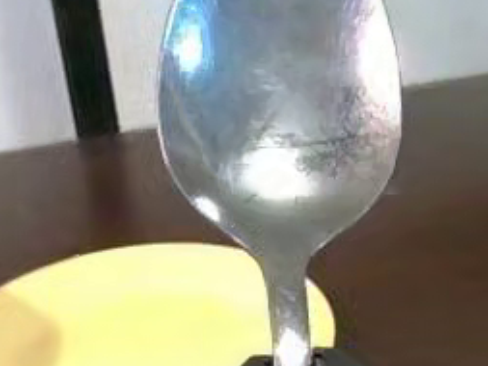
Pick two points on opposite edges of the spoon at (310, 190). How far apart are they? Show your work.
Physical size ≈ 3.3 cm
Edge pixels: (180, 190), (382, 190)
Apparent size = 382 - 180 = 202 px
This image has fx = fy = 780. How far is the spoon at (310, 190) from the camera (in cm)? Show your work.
Depth = focal length · physical size / apparent size = 780 · 3.3 / 202 = 12.7 cm
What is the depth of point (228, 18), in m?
0.126
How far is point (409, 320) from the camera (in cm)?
39.8
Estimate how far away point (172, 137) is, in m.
0.129
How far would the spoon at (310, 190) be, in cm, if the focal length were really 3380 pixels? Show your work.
Depth = focal length · physical size / apparent size = 3380 · 3.3 / 202 = 55.2 cm
